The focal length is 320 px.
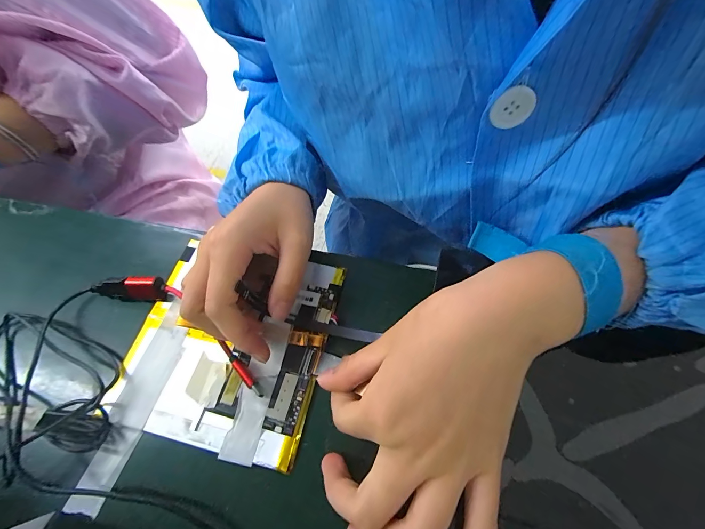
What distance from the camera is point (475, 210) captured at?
0.202 meters

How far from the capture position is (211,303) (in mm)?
171

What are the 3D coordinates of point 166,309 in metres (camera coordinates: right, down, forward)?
(-0.131, 0.032, 0.223)

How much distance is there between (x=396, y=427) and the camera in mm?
129

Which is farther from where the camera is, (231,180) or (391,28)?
(231,180)

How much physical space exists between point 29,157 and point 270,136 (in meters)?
0.299

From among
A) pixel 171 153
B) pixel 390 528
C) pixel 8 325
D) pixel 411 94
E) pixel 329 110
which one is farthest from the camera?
pixel 171 153

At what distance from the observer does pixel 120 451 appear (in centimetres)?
18.4

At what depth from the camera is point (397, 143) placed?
0.192m

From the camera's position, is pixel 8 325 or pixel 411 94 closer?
pixel 411 94

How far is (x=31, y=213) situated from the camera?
0.895ft

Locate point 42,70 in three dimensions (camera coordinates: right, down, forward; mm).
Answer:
(-293, -184, 300)

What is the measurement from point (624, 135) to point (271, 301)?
0.620ft

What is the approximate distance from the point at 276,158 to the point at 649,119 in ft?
0.670

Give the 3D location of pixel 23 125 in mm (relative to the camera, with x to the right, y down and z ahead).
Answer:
(-343, -145, 330)

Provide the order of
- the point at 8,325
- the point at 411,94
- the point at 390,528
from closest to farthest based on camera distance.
the point at 390,528, the point at 411,94, the point at 8,325

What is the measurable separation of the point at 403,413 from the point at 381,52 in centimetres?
16.8

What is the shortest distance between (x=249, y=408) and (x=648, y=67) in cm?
24.5

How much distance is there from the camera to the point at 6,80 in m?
0.319

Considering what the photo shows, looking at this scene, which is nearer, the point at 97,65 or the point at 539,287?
the point at 539,287

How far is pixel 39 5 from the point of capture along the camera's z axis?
1.018ft

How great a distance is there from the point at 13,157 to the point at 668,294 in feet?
1.771

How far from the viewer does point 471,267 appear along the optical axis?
23.5 centimetres
